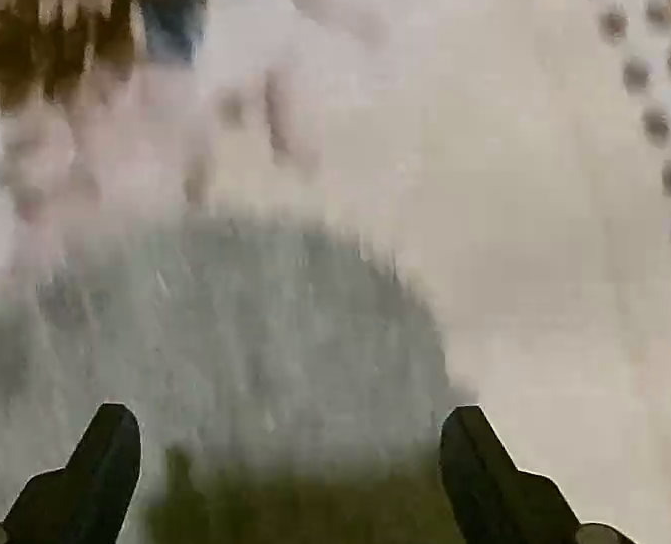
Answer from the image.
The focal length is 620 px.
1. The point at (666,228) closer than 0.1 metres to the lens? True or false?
False
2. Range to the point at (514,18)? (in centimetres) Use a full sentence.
From the lens, the point at (514,18) is about 21.2 centimetres away.
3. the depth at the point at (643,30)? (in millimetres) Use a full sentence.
In this image, the depth of the point at (643,30) is roughly 203 millimetres.
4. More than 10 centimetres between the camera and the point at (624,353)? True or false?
True
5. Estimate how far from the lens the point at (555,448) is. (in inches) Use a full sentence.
Relative to the camera, the point at (555,448) sits at a depth of 8.5 inches.
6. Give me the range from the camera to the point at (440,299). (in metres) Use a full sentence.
Seen from the camera, the point at (440,299) lies at a depth of 0.222 metres.
